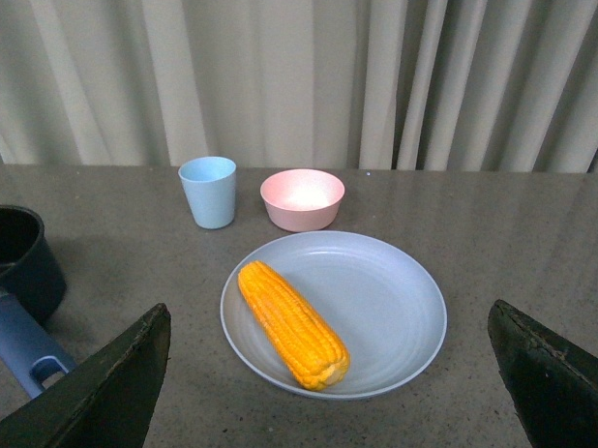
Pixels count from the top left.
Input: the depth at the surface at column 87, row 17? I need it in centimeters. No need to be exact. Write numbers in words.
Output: fifty-eight centimetres
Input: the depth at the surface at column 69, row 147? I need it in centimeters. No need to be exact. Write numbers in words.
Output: seventy-three centimetres
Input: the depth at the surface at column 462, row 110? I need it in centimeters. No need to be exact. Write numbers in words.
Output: sixty-five centimetres
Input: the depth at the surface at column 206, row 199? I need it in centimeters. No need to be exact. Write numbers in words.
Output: fifty-one centimetres
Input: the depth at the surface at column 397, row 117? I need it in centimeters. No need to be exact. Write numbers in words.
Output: sixty-six centimetres
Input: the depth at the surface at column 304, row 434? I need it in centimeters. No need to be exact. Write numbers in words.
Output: thirty centimetres
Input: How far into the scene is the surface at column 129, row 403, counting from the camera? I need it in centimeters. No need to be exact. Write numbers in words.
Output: eight centimetres
